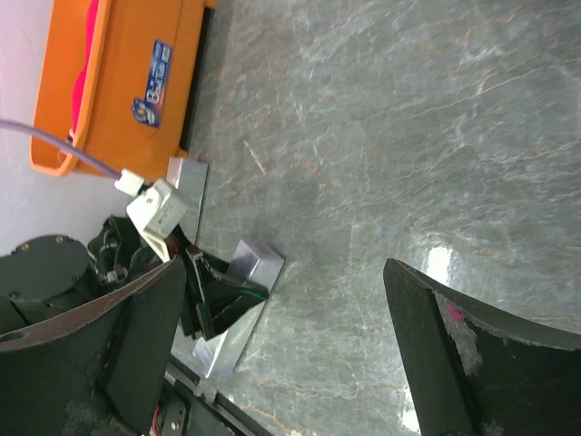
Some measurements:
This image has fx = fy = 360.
What's the distance to the surface at (262, 118) from the camera position? Measure in millimetres. Tell me briefly.
=> I'd estimate 460 millimeters.
Checking: how far is the surface at (467, 253) from my camera right now? Measure in millimetres. Tell me briefly.
=> Looks like 278 millimeters.
Looking at this photo, what's the depth of the surface at (416, 247)? Measure in millimetres. Tell me briefly.
=> It's about 306 millimeters away.
How far off is the surface at (63, 83) from whoever took this picture? Measure in millimetres. Tell me briefly.
=> About 633 millimeters from the camera.
How far is the surface at (173, 355) from where the picture was taken? Measure in millimetres. Tell me briefly.
=> I'd estimate 544 millimeters.
How far does the surface at (546, 37) lie from the point of view of this shot? Measure in millimetres. Tell me briefly.
=> The camera is 257 millimeters from the surface at (546, 37).
What's the camera depth reading for the surface at (475, 56)? Measure in millimetres. Tell me briefly.
=> 289 millimeters from the camera.
